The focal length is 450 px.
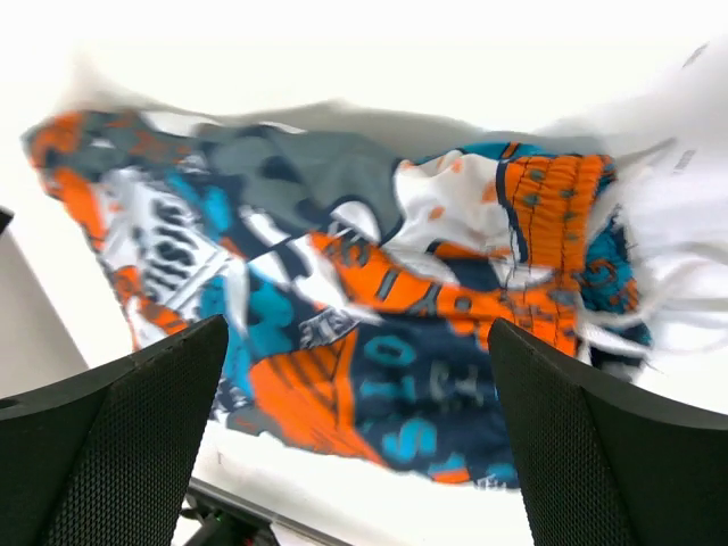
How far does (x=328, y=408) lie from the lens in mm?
284

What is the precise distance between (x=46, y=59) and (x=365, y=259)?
35.9cm

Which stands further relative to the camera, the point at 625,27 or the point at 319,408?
the point at 319,408

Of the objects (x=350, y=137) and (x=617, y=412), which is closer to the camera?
(x=617, y=412)

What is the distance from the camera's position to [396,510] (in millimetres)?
379

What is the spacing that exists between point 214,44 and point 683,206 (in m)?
0.266

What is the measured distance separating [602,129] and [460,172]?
5.9cm

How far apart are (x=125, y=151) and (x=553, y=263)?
297 mm

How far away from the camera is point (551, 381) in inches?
3.84

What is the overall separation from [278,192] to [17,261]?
0.596 m

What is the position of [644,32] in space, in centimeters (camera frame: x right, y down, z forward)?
(9.8, -8.6, 16.0)

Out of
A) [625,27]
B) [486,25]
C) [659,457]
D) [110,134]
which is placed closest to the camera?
[659,457]

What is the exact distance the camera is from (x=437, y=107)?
0.214 meters

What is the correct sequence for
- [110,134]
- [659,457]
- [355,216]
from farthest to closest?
[110,134] → [355,216] → [659,457]

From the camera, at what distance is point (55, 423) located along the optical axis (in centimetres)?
7.1

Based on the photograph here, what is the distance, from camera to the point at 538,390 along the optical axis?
0.104 m

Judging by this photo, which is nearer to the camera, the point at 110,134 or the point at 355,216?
the point at 355,216

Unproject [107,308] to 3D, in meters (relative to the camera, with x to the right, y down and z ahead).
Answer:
(-0.322, 0.047, 0.535)

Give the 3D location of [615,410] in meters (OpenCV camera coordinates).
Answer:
(0.041, 0.024, 0.075)

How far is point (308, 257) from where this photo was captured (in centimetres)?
25.5

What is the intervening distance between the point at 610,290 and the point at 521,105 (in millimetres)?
89

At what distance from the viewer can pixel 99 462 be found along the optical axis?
8.2 cm

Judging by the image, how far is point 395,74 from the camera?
218 millimetres
